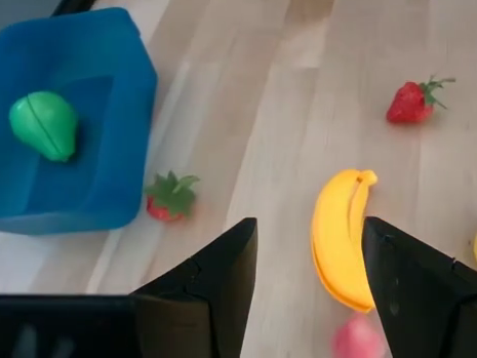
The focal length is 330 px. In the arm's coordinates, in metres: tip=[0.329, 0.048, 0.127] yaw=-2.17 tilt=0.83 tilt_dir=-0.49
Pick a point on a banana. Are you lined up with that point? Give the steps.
Banana: pixel (344, 240)
Going straight down, the gripper lands at: (316, 292)
Gap right in the picture ≈ 0.020 m
Gap up in the picture ≈ 0.027 m
Picture right, in the arm's axes = (cos(yaw), sin(yaw)) = (cos(-2.17), sin(-2.17)) = (-0.564, -0.826)
Picture up, in the arm's axes = (-sin(yaw), cos(yaw)) = (0.826, -0.564)
Move = gap right × picture right + gap up × picture up = 0.020 × (-0.564, -0.826) + 0.027 × (0.826, -0.564) = (0.011, -0.032) m
New position = tip + move = (0.329, 0.048) + (0.011, -0.032) = (0.340, 0.016) m
Length of the move = √(0.011² + (-0.032)²) = 0.034 m
Lined up (within 0.02 m)? 0.034 ≥ 0.02, so no
